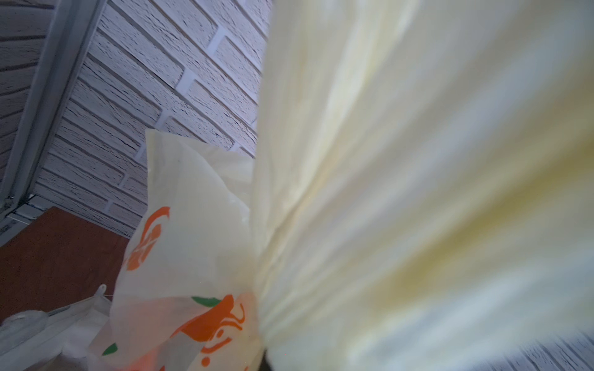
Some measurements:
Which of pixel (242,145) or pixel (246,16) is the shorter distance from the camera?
pixel (246,16)

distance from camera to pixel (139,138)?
456 mm

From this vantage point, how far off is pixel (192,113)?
438 mm

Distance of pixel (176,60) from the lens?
385 mm

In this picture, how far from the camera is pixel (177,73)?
397 mm

